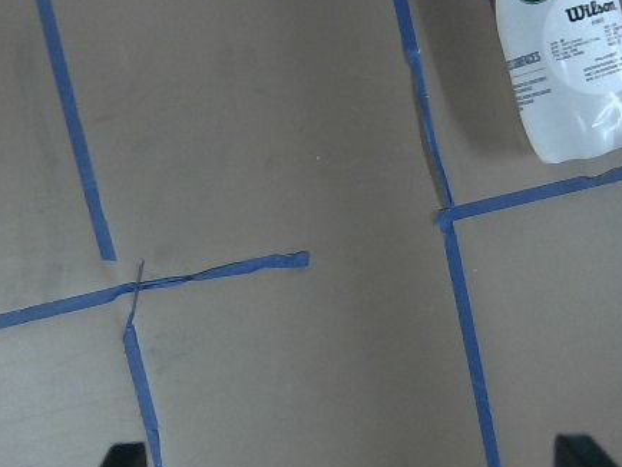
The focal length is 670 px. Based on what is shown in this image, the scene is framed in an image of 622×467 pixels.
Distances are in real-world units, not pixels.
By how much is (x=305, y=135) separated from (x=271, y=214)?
6.1cm

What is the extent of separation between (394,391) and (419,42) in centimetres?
25.4

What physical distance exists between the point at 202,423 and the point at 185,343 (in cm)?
6.1

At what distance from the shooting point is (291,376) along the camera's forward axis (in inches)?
19.25

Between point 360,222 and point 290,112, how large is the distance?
0.09 m

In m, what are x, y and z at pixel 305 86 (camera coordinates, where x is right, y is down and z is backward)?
(-0.004, -0.103, -0.465)

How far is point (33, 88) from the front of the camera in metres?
0.45

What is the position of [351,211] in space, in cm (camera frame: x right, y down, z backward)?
(2.9, -1.6, -47.8)

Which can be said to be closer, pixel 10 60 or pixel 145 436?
pixel 10 60

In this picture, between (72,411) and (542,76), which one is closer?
(542,76)

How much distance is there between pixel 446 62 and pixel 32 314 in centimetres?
34.3

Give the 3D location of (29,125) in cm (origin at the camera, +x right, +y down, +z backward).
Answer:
(-19.4, -7.5, -45.2)

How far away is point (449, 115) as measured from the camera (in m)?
0.48

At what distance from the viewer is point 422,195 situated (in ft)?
1.58

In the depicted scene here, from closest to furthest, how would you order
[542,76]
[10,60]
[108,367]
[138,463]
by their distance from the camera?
1. [138,463]
2. [542,76]
3. [10,60]
4. [108,367]

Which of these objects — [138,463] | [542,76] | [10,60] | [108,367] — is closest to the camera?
[138,463]

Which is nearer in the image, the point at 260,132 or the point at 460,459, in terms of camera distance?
the point at 260,132

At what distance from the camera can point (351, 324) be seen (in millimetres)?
488

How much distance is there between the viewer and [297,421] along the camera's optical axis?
1.618ft

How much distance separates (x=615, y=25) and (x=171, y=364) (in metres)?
0.37

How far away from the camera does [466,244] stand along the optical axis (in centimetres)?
48.8

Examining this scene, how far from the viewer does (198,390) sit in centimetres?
48.4

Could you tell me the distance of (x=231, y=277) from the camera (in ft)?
1.56
